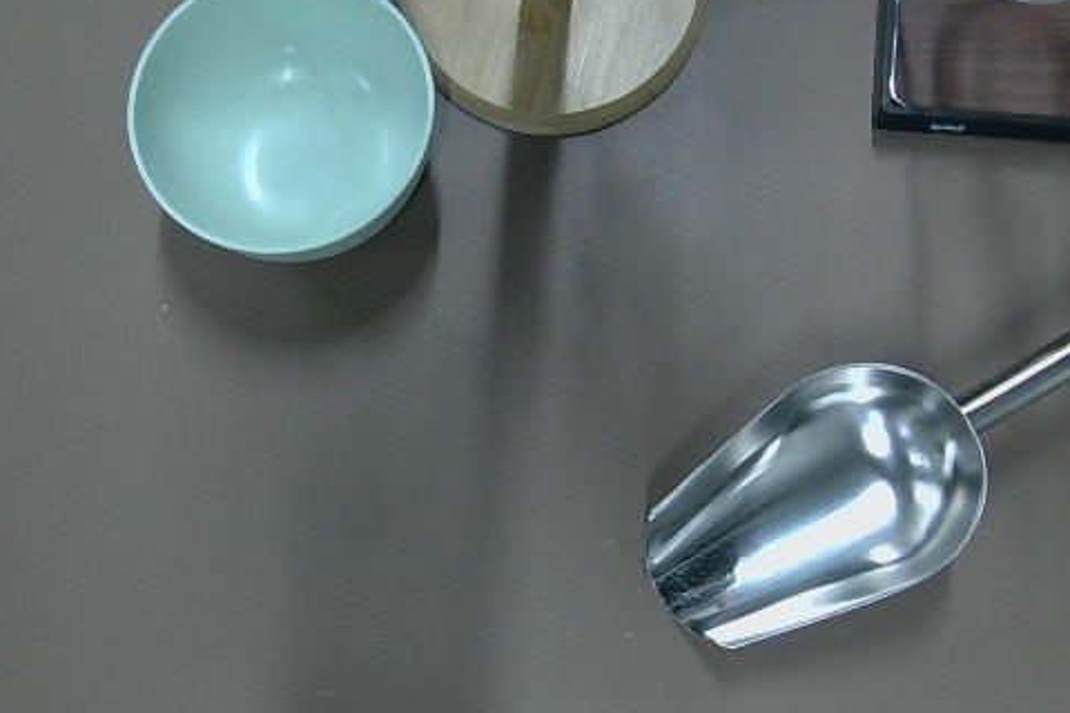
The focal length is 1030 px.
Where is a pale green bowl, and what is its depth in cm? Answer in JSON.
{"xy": [284, 85], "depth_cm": 49.5}
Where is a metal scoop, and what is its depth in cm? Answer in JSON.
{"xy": [843, 495], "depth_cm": 44.7}
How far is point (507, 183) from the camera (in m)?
0.50
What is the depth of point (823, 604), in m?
0.44
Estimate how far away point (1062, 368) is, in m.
0.43
